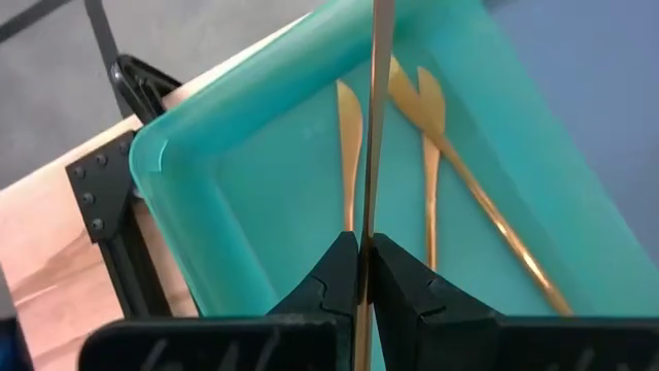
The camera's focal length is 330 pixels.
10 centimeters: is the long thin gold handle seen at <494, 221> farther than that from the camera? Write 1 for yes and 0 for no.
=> 1
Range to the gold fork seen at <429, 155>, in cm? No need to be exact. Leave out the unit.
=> 21
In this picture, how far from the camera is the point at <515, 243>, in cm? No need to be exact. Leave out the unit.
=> 20
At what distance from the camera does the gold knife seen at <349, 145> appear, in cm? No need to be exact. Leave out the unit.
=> 22
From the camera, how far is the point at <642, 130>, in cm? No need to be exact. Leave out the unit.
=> 19
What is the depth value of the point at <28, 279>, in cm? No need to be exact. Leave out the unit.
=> 28
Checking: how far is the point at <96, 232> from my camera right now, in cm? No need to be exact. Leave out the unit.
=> 24
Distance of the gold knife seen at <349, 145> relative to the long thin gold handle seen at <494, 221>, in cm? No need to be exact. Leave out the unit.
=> 10
